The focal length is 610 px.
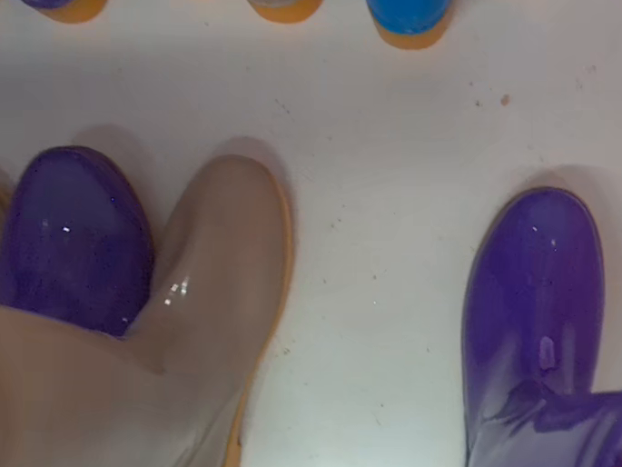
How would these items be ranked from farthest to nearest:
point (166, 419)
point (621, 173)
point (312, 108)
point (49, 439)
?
point (312, 108) → point (621, 173) → point (166, 419) → point (49, 439)

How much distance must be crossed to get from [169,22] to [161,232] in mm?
148

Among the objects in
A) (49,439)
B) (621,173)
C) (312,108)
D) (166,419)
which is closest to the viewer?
(49,439)

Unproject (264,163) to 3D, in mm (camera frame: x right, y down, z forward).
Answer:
(-29, -46, 448)

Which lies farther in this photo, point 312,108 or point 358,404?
point 312,108

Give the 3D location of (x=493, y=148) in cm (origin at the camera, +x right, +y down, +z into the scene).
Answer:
(12.8, -5.5, 40.8)

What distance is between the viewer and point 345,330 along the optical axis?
414 mm

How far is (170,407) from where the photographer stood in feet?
1.045

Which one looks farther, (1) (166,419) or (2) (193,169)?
(2) (193,169)

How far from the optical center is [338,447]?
40.2 cm

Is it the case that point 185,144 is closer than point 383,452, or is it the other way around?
point 383,452

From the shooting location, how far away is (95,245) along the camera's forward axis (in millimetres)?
418

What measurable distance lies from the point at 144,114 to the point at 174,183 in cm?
5.5

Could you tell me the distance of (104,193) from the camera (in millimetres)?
428

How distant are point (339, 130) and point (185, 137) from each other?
4.38 inches

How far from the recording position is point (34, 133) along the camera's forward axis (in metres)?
0.497

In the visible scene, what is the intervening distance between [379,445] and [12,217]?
0.268 meters

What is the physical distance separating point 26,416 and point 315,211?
24.9 cm

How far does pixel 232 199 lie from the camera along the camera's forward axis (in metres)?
0.401

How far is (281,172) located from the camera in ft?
1.458

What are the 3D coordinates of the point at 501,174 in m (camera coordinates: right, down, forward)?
(0.132, -0.038, 0.404)

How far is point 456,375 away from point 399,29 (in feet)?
0.719

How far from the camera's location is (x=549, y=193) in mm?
359
